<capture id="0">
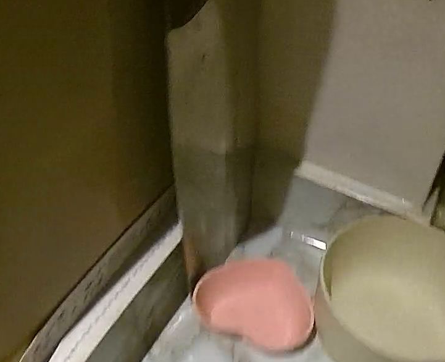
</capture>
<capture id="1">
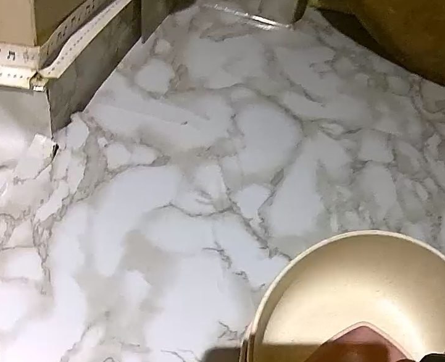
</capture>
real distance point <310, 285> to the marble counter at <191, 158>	18.1 cm
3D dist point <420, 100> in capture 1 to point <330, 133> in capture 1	13.7 cm
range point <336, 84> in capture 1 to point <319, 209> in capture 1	16.6 cm
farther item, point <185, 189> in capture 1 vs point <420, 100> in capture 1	point <420, 100> in capture 1
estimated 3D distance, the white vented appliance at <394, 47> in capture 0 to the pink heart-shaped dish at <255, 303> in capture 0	19.2 cm
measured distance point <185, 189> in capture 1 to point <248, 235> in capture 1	6.0 cm
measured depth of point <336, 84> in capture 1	45.4 cm
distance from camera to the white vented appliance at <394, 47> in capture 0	26.5 cm
